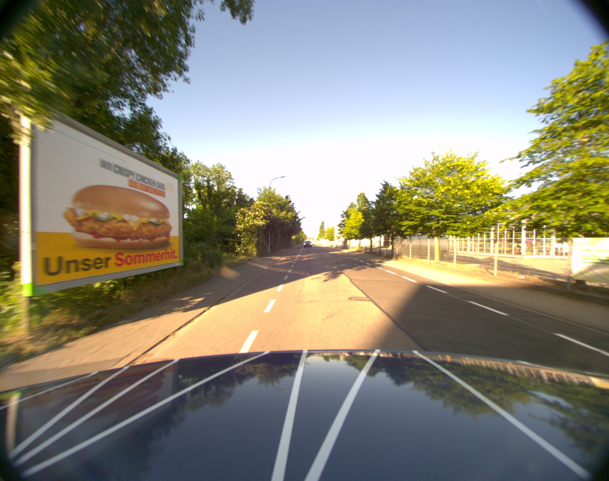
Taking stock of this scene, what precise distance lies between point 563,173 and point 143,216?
13.3 meters

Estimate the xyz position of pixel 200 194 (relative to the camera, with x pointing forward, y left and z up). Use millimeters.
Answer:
(61728, 30385, 13866)

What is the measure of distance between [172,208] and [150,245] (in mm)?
1453

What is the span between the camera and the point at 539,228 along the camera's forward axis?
301 inches

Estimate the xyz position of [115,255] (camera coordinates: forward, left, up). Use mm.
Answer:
(4492, 3997, -262)

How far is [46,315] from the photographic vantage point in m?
3.32

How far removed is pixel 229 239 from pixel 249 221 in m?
7.66

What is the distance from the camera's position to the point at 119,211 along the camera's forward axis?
458cm

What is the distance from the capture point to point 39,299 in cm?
317

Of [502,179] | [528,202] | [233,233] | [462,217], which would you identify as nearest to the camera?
[528,202]

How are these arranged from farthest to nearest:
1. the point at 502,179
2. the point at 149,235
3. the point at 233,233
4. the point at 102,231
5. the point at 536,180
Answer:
1. the point at 233,233
2. the point at 502,179
3. the point at 536,180
4. the point at 149,235
5. the point at 102,231

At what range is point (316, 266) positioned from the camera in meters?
13.4

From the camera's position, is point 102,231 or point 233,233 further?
point 233,233

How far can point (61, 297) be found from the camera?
346 centimetres

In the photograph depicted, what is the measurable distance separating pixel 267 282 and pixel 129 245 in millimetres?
4942

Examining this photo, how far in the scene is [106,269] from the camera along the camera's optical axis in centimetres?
429

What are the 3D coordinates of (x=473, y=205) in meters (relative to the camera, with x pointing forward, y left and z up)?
(11.24, -8.83, 1.99)

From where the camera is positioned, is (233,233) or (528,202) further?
(233,233)

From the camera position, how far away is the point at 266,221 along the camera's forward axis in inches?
717

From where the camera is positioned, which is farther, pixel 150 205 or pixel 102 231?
pixel 150 205

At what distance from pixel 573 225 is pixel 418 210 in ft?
21.3

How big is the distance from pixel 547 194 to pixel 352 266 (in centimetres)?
902

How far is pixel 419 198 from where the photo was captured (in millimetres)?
13463
